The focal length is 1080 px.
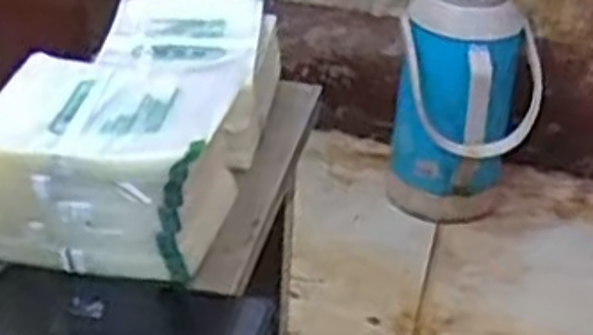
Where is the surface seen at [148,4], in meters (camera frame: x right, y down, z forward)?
(-0.112, -0.124, 0.830)

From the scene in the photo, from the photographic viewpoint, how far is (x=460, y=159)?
143.4cm

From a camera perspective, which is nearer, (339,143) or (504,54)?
(504,54)

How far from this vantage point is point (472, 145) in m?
1.386

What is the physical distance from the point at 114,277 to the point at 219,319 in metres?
0.071

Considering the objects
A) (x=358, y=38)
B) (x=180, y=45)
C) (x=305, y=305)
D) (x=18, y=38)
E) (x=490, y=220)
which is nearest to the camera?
(x=180, y=45)

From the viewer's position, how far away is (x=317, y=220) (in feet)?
4.863

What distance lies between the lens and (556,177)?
1.618 metres

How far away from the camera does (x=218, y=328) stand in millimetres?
653

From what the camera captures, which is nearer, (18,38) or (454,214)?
(18,38)

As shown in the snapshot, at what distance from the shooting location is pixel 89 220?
64.4 centimetres

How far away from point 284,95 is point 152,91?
0.639ft

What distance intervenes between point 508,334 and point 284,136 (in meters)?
0.603

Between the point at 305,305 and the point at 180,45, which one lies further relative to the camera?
the point at 305,305

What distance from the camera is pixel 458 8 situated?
144.7cm

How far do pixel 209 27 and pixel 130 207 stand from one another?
21.9cm

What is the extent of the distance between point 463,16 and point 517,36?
0.299 ft

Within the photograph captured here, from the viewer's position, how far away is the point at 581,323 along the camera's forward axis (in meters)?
1.332

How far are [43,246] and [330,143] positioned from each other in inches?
40.16

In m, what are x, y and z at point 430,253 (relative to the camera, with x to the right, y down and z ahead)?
(0.180, 0.117, 1.459)

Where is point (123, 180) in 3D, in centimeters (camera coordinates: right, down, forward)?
(-9.8, 0.7, 62.5)

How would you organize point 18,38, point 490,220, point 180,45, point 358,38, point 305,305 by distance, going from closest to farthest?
point 180,45
point 18,38
point 305,305
point 490,220
point 358,38

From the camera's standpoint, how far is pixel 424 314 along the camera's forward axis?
1.342 metres
